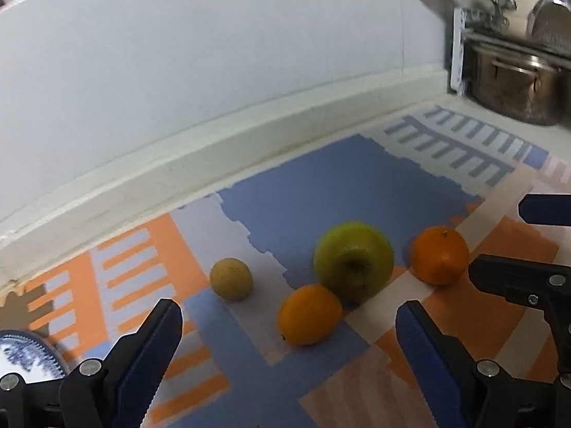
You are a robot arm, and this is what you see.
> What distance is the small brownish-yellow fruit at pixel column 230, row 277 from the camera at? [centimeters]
19.6 cm.
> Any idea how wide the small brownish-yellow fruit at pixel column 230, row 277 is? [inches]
1.1 in.
